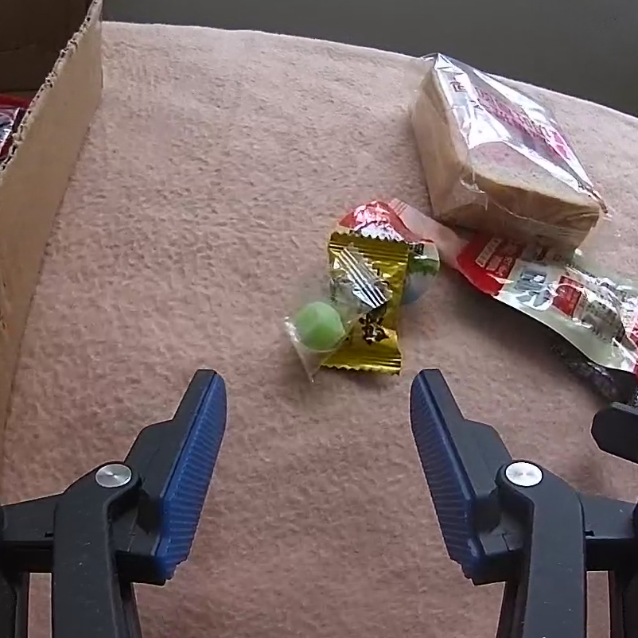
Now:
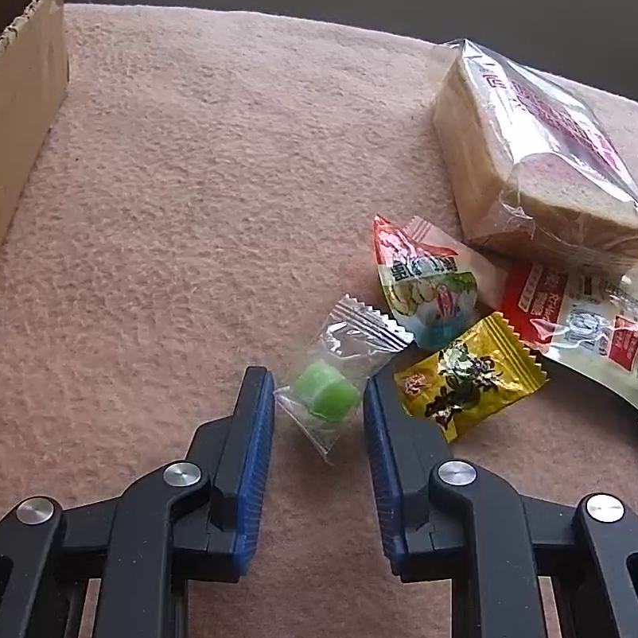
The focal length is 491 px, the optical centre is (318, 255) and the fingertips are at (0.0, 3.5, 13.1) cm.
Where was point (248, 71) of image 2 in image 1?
[254, 83]
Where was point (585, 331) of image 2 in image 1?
[533, 284]
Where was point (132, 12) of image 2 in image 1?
[152, 30]
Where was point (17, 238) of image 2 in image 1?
[68, 211]
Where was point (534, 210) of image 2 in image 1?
[487, 187]
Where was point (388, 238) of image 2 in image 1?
[370, 210]
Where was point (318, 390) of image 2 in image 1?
[310, 327]
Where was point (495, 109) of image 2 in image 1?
[458, 109]
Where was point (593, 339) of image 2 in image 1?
[539, 290]
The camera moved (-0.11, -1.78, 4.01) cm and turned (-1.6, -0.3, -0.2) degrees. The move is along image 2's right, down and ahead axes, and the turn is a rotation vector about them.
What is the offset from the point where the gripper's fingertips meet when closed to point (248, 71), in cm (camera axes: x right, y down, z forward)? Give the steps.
Same point in image 1: (254, 83)
Lens distortion: small
Without the rotation = (254, 83) rotated by (1.6, 0.3, 0.2) degrees = (257, 67)
Parallax in x = 257 - 248 = 9 px, too small to triangulate
Depth by eye ≈ 21.9 cm
Right of the camera ≈ -3.3 cm
Down from the camera ≈ -8.7 cm
Offset = (right, down, depth) - fingertips = (-3.3, -8.7, 21.9) - (0.0, 3.5, 13.1) = (-3.3, -12.2, 8.8) cm
Would the fingertips close on that exact spot? no
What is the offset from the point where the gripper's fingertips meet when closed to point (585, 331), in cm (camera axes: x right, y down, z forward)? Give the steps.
Same point in image 1: (533, 284)
Lens distortion: too large to triangulate
Depth by eye ≈ 14.7 cm
Right of the camera ≈ 9.0 cm
Down from the camera ≈ 2.6 cm
Offset = (right, down, depth) - fingertips = (9.0, 2.6, 14.7) - (0.0, 3.5, 13.1) = (9.0, -0.9, 1.6) cm
Would the fingertips close on that exact spot? no
